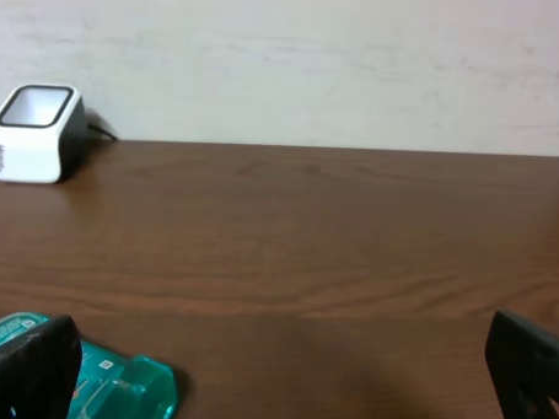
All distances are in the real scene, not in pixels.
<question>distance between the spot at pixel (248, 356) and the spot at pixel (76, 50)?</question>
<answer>0.473 metres.</answer>
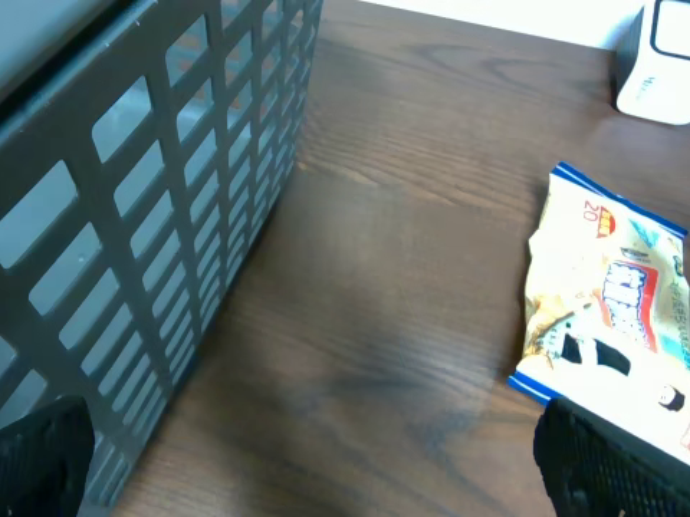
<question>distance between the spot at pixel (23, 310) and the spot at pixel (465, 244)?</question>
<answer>0.358 metres.</answer>
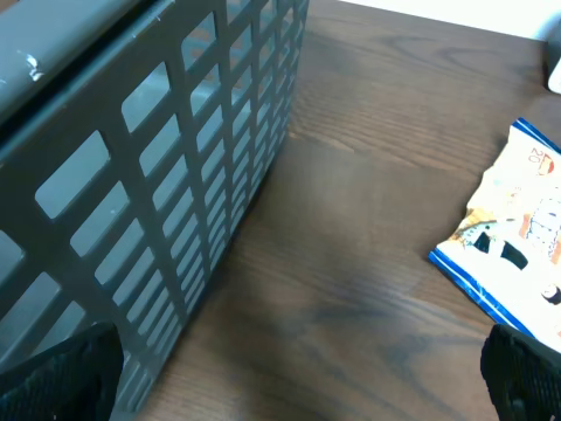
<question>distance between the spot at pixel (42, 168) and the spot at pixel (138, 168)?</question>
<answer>0.045 metres.</answer>
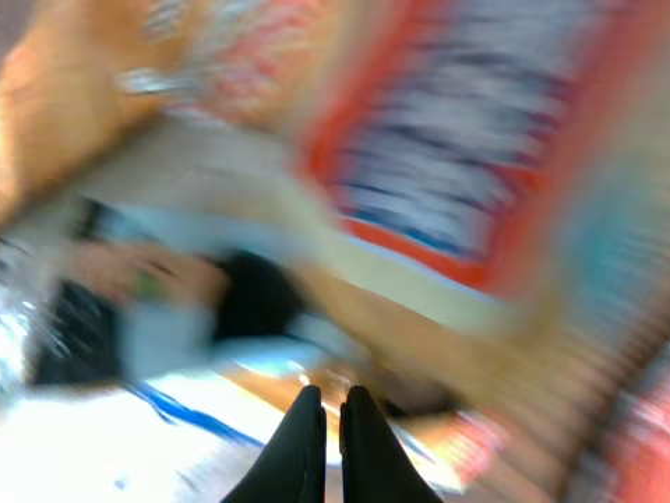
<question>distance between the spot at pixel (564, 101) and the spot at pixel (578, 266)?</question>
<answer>0.042 metres.</answer>
